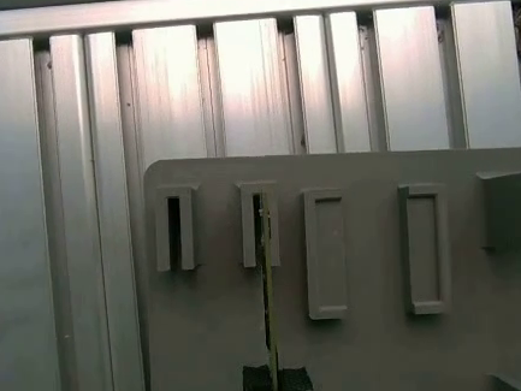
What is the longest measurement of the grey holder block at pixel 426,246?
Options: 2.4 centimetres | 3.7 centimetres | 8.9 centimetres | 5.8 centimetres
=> 5.8 centimetres
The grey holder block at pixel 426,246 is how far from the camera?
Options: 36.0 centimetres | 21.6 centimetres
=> 21.6 centimetres
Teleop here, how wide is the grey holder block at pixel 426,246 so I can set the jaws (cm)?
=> 2.0 centimetres
